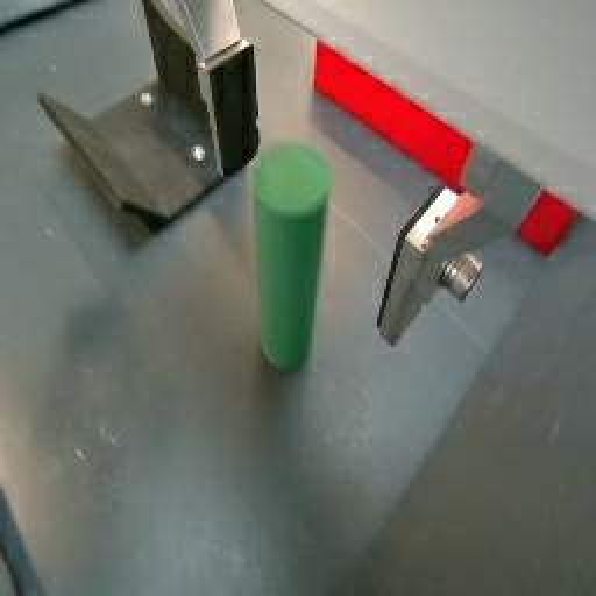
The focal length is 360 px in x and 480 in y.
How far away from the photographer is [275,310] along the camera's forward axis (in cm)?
18.4

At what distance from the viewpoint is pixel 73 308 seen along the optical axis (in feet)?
0.772

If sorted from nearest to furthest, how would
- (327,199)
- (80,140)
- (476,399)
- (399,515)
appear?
(327,199), (399,515), (476,399), (80,140)

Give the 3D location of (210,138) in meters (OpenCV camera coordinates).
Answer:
(-0.067, -0.099, 0.301)

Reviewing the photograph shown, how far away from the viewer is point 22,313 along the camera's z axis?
233 millimetres

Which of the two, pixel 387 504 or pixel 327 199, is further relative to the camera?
pixel 387 504

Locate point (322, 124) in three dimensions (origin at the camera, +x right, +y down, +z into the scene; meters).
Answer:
(0.028, -0.118, 0.328)

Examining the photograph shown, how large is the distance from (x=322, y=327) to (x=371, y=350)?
3.3 cm

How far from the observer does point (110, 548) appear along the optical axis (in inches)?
6.97

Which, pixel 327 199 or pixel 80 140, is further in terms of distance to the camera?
pixel 80 140

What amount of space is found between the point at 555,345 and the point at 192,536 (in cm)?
20.6

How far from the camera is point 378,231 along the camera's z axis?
27.3cm

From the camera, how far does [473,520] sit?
0.154m

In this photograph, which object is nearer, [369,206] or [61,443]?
[61,443]

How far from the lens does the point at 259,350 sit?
227mm

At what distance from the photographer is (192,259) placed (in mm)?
256

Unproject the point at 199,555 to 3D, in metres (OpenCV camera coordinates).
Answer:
(-0.045, 0.095, 0.177)

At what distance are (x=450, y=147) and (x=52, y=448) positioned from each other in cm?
30.7

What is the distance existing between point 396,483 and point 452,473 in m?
0.030

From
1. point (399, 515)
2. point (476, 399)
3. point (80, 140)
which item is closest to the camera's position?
point (399, 515)

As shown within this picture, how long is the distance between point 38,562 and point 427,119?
325 millimetres

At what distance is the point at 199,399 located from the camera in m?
0.212

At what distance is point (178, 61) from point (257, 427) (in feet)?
0.763
